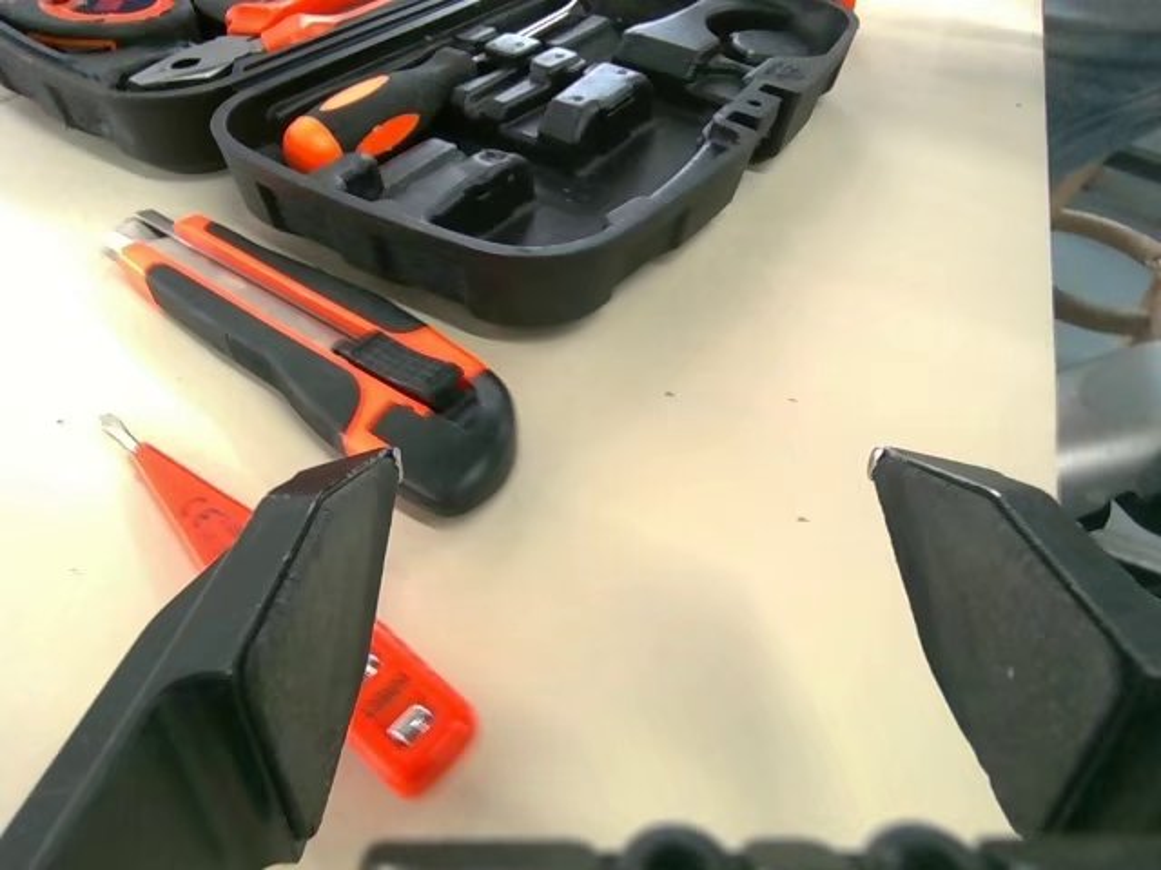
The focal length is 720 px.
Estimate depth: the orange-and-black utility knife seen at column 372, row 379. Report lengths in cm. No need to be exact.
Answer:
16
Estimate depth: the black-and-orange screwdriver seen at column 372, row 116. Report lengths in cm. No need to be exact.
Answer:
23
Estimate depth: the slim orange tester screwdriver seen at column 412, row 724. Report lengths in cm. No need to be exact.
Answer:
11
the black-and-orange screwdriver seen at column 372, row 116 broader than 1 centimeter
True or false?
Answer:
True.
